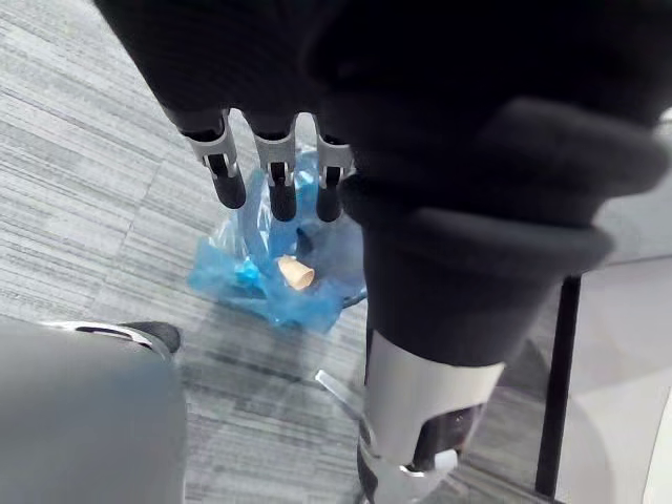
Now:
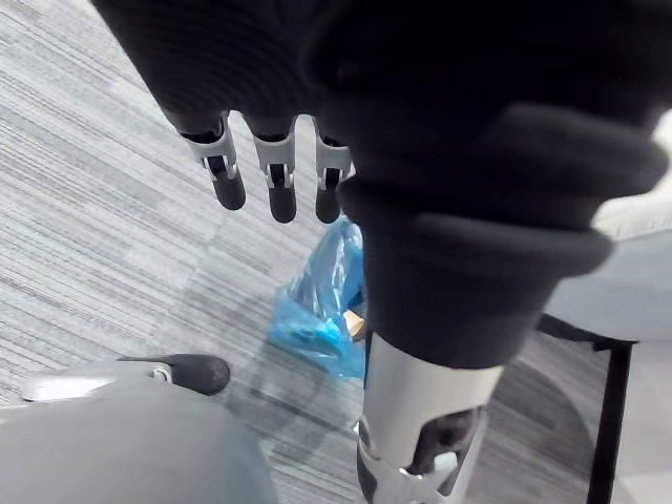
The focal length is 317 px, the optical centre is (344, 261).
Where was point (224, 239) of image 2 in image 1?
[155, 199]
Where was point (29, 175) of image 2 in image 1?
out of view
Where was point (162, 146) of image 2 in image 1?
[70, 101]
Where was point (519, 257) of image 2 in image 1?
on the gripper
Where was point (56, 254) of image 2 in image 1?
out of view
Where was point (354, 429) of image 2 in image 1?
[316, 378]
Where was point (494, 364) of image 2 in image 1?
on the gripper
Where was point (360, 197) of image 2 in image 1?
on the gripper
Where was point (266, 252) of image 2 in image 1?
[205, 211]
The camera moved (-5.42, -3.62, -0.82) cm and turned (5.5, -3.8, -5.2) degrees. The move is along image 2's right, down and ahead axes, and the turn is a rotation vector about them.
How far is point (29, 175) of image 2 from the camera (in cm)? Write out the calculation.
Same point in image 1: out of view, so can't triangulate
Depth ≈ 47.3 cm
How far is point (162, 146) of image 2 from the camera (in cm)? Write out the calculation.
Same point in image 1: (70, 101)
Lens distortion: small
Corrected for the turn = (70, 101) rotated by (-5.5, 3.8, 5.2) degrees = (128, 124)
Disparity in x = 128 − 162 = -34 px
Pixels from centre = 128 − 344 = -216 px
Depth = (focal length × move right − pixels from centre × move ahead) / disparity = (317 × (-5.42) − (-216) × (-0.82)) / (-34) = (-1718.14 − 177.12) / (-34) = -1895.26 / (-34) = 55.7 cm
